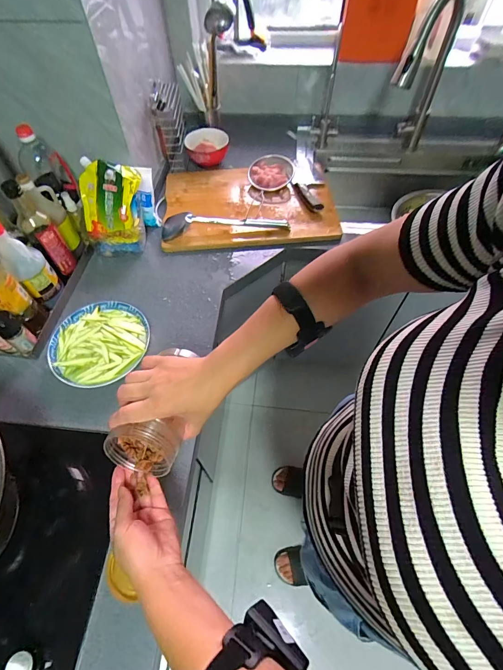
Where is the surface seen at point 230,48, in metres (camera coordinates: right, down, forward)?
(-0.071, -0.900, 1.081)

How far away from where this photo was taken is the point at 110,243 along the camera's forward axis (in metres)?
0.830

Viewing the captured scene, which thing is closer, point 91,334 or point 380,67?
point 91,334

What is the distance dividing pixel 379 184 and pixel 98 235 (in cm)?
98.0

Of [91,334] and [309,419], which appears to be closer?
[91,334]

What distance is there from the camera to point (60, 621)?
1.597ft

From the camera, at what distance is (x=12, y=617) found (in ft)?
1.558

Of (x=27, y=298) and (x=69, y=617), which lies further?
(x=27, y=298)

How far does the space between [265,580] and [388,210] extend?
1.402 m

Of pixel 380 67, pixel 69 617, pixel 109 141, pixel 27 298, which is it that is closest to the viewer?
pixel 69 617

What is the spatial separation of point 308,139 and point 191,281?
2.498 feet

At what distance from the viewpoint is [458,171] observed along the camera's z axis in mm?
1194

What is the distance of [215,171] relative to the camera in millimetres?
1049

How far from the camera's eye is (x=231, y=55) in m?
1.083

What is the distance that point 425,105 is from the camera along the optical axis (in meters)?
1.048

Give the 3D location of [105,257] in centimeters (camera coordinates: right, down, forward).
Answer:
(-37.9, -20.0, 86.6)

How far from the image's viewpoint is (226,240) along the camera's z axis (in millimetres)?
893

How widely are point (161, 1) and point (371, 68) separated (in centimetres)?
66.2

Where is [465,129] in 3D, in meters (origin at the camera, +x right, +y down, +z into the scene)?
(0.708, -0.683, 1.160)

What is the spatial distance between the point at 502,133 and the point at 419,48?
520 millimetres

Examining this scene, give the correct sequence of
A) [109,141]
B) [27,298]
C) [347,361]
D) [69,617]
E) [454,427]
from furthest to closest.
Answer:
[347,361], [109,141], [27,298], [69,617], [454,427]

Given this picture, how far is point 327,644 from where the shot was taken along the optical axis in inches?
39.67

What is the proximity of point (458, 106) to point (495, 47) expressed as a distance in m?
0.171
